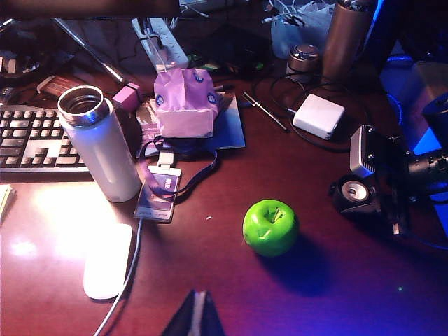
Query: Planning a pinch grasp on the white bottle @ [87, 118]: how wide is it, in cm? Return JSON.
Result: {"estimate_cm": 6.7}
